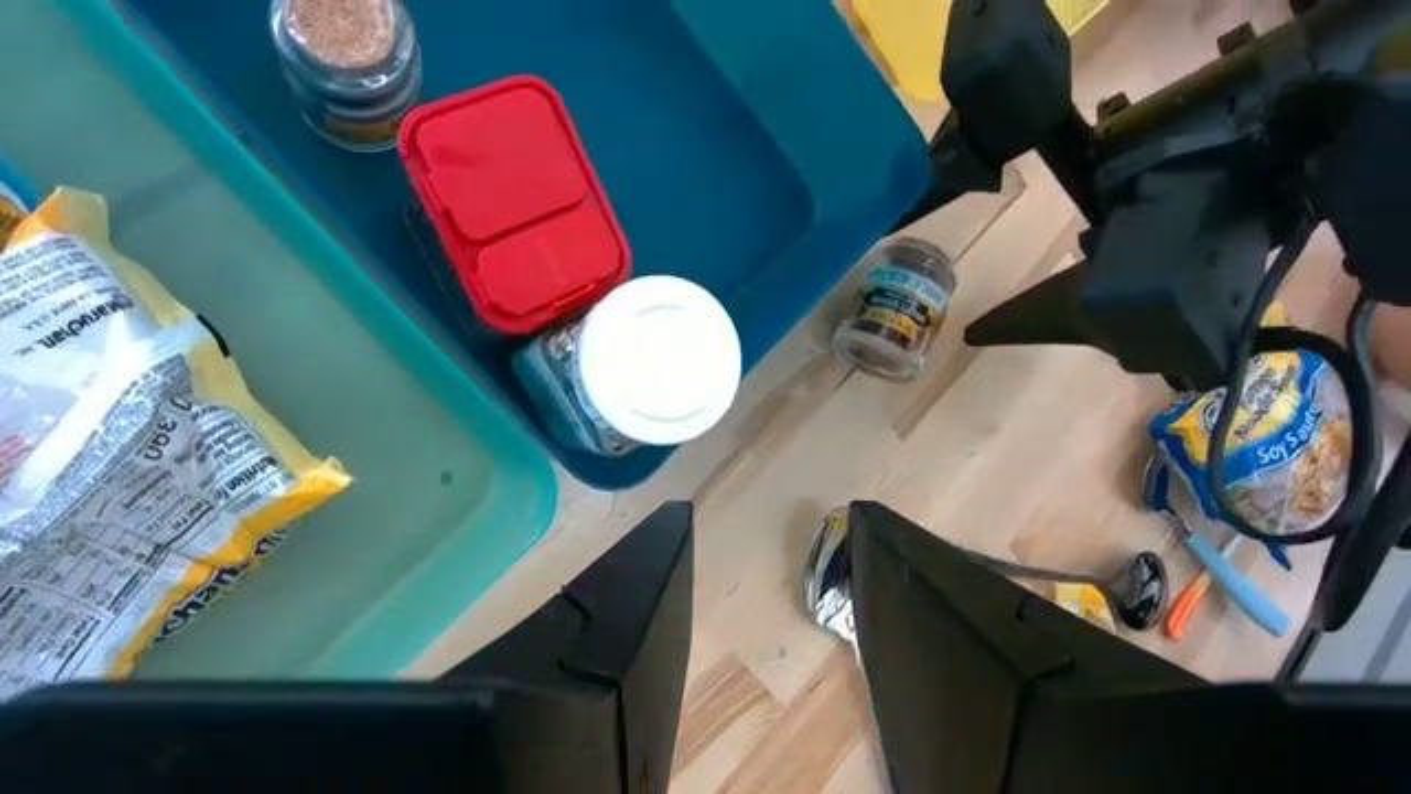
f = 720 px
Do you know how wide the white-lidded jar near (655, 365) is? No need to be exact. -> 4 centimetres
Based on this photo, what's the distance between the red box near (512, 201) and the spice jar near (349, 51)? No need to be exact. -> 7 centimetres
how far is it the white-lidded jar near (655, 365) to the yellow bag near (111, 466)
No need to be exact. -> 14 centimetres
